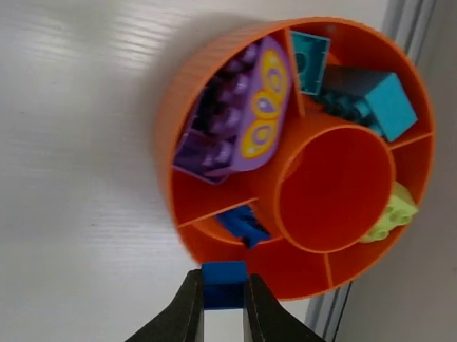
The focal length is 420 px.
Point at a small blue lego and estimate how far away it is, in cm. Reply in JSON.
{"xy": [366, 97], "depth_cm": 21.0}
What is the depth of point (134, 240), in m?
0.298
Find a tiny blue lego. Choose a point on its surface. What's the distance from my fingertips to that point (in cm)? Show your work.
Where the fingertips would meet: pixel (224, 278), depth ≈ 14.9 cm
Tiny blue lego: pixel (226, 277), depth ≈ 13.7 cm
Ahead = object depth − fingertip depth = 13.7 − 14.9 = -1.2 cm
Right of the fingertips ≈ 0.1 cm
Down from the fingertips ≈ -0.2 cm
Total distance = √(ahead² + right² + down²) = √((-1.2)² + 0.1² + (-0.2)²) = 1.2 cm
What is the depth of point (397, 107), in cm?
21.6
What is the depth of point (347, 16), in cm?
28.1
